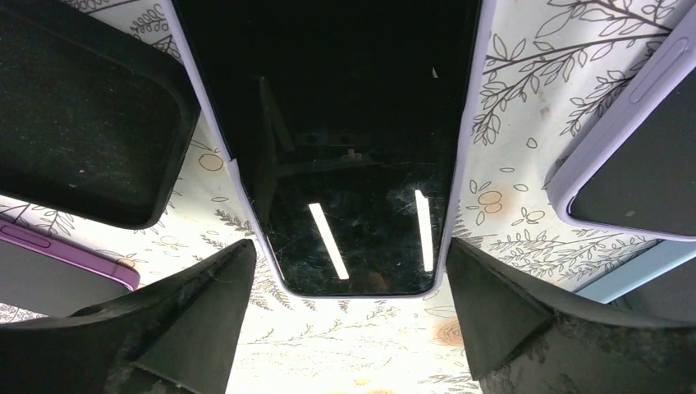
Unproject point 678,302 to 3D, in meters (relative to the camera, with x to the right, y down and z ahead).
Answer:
(0.165, 0.051, 0.177)

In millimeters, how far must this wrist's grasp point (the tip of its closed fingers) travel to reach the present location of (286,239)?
27

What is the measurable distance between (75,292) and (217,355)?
122mm

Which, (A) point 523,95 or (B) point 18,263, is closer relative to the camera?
(A) point 523,95

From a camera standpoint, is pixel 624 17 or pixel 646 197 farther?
pixel 646 197

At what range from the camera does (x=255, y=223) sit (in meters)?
0.13

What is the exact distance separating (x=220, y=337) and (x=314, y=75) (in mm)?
82

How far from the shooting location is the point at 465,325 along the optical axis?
0.12 m

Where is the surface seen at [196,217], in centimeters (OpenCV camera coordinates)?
(-6.5, 0.7, 14.8)

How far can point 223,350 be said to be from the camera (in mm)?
112

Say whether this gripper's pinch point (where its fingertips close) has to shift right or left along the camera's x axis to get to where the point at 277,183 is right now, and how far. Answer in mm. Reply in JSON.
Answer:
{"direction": "left", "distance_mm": 24}

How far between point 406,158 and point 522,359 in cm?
6.2

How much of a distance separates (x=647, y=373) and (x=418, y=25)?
0.08m

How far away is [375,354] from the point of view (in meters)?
0.26

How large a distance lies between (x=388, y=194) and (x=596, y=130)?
0.07 m

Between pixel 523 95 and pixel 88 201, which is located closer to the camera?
pixel 523 95

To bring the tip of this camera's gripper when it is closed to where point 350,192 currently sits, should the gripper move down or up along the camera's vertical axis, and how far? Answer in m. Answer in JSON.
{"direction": "up", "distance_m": 0.021}

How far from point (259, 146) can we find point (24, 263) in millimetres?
136

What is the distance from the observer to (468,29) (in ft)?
0.28

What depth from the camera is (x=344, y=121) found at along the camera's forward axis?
101mm

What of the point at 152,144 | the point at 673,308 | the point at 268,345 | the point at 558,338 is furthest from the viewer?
the point at 268,345

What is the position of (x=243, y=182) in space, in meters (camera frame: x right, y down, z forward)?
(-0.036, -0.006, 0.117)

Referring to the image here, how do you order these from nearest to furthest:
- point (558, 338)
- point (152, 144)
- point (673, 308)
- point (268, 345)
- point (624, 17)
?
point (558, 338)
point (624, 17)
point (152, 144)
point (673, 308)
point (268, 345)

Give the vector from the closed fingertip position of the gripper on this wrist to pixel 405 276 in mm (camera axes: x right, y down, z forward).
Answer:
(24, 15, 6)

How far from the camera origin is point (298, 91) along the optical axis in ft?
0.31

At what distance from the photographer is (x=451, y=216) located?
128 millimetres

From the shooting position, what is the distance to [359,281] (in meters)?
0.16
